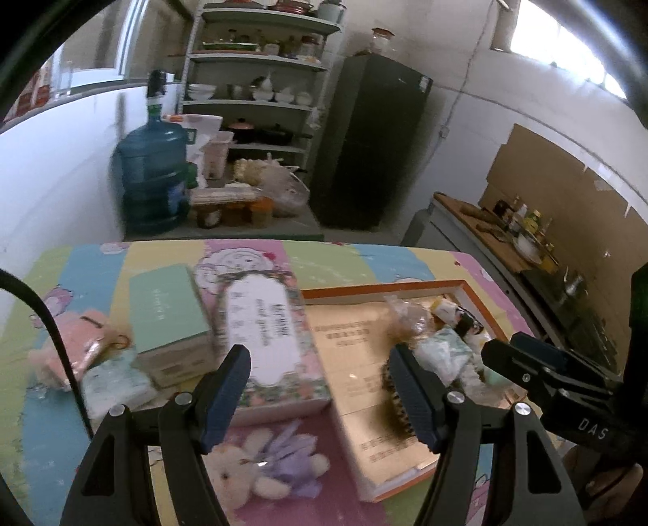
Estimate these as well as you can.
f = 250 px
In this photo, of the spot at pixel x=268, y=161 and the spot at pixel x=416, y=121, the more distant one is the spot at pixel x=416, y=121.
In this photo, of the spot at pixel x=324, y=455 and the spot at pixel x=309, y=495, the more distant one is the spot at pixel x=324, y=455.
In this photo, of the spot at pixel x=373, y=304 and the spot at pixel x=258, y=122, the more distant one is the spot at pixel x=258, y=122.
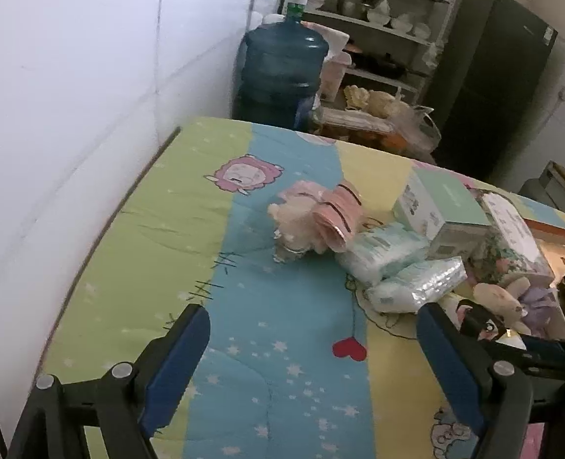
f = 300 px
In this photo, of the spot at pixel x=486, y=349 and the spot at pixel x=117, y=130, the more distant one is the spot at pixel x=117, y=130.
In this photo, of the spot at pixel x=486, y=201 and the spot at pixel x=298, y=410, the more distant one is the spot at pixel x=486, y=201.
In this photo, of the spot at pixel x=164, y=374 and the spot at pixel x=544, y=262, the more distant one is the spot at pixel x=544, y=262.
